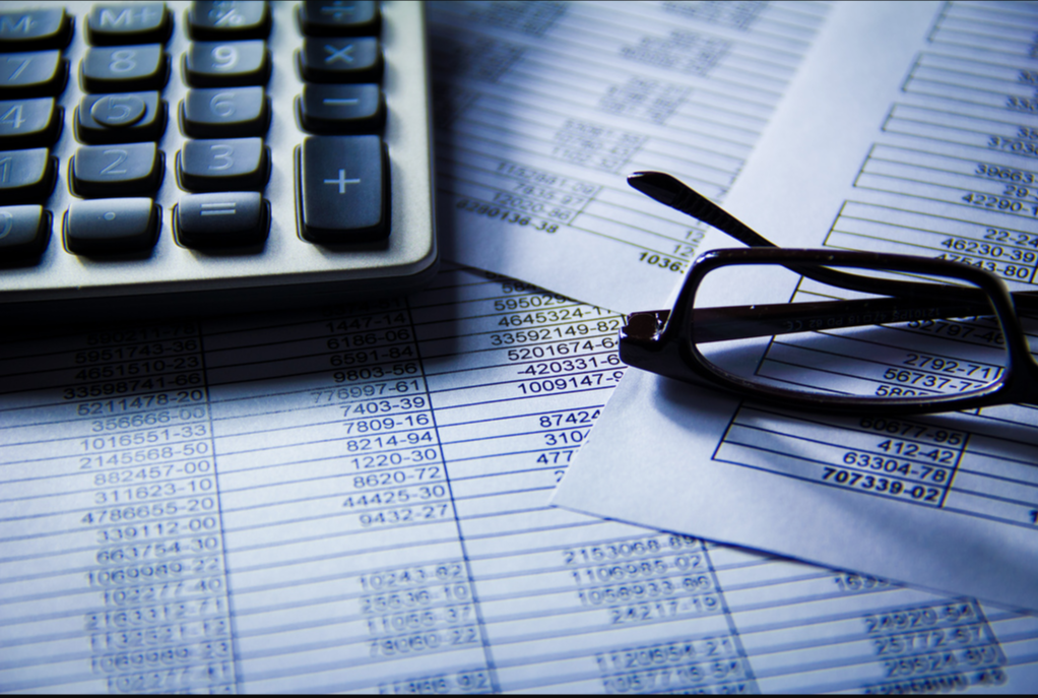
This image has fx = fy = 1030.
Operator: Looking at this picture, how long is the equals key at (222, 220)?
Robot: 0.6 in
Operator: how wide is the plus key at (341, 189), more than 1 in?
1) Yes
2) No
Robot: 2
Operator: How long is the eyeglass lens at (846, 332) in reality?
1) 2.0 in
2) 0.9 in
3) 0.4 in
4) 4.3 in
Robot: 1
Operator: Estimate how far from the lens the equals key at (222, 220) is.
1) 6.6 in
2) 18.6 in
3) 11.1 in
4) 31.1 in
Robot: 1
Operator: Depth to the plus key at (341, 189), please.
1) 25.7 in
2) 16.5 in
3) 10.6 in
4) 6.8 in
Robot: 4
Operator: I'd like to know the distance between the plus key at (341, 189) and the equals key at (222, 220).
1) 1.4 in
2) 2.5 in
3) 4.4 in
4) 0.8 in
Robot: 4
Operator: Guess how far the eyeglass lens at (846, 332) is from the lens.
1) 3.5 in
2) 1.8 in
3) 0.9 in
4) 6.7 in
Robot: 4
